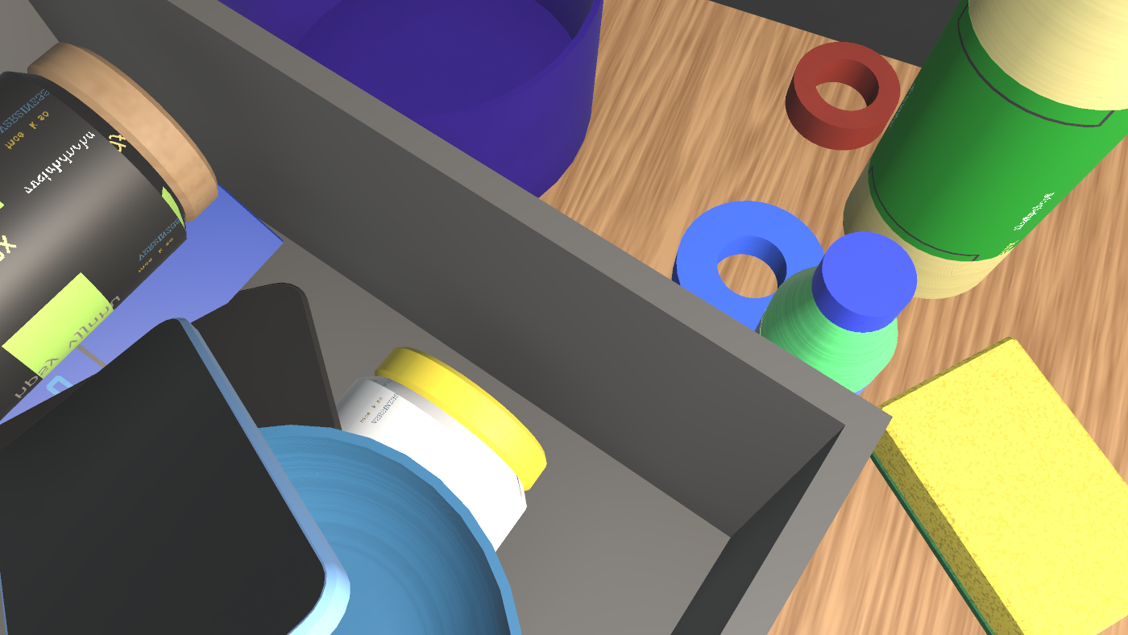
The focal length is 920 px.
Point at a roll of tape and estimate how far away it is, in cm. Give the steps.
Location: (852, 73)
Opposite edges: (817, 144), (866, 47)
Apparent span = √((866 − 817)² + (144 − 47)²) = 109 px
Physical span ≈ 5.7 cm
Distance from the camera = focal length × physical span / apparent span = 920 × 5.7 / 109 = 48.1 cm
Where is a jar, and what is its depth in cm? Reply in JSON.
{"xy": [83, 204], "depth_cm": 26.8}
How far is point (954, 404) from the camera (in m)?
0.385
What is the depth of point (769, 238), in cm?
43.0
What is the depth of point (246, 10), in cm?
42.9
